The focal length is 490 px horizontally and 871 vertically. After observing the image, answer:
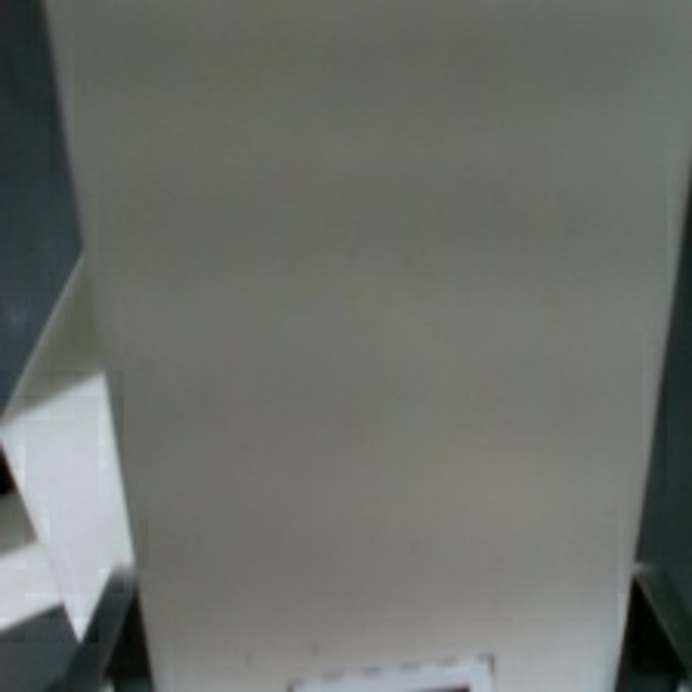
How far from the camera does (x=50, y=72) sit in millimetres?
195

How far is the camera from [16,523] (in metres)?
0.22

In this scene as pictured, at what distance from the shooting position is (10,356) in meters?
0.22

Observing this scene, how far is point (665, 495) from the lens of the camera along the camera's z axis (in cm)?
30.2

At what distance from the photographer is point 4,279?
211 mm

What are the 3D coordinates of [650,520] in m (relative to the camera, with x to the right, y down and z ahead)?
(0.186, 0.063, 0.305)

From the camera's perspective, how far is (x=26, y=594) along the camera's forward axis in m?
0.22

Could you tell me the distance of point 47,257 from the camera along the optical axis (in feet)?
0.70

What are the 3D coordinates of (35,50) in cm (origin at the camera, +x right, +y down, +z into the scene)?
(-12.4, -6.4, 19.2)

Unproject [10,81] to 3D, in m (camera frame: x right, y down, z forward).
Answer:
(-0.135, -0.058, 0.193)

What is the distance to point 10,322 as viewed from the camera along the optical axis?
21.6cm

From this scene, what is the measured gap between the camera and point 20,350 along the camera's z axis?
0.720ft
